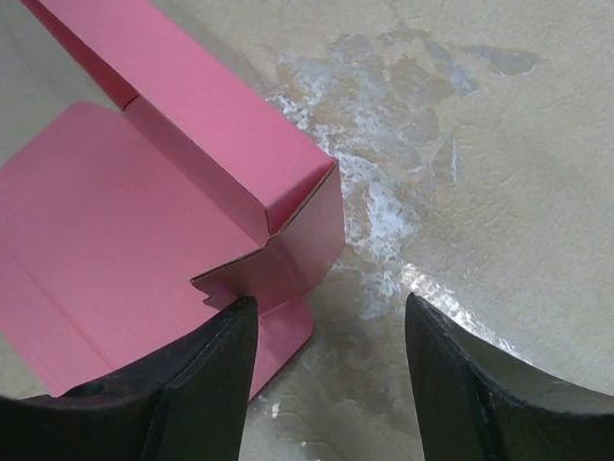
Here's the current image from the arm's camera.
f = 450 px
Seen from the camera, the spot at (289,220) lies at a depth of 11.4 cm.
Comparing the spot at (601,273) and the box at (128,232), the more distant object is the box at (128,232).
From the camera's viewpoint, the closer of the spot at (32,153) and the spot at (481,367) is the spot at (481,367).
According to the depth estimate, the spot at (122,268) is 20.7 cm from the camera.
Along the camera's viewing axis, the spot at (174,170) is 21.3 cm out.
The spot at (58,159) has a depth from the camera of 22.6 cm.
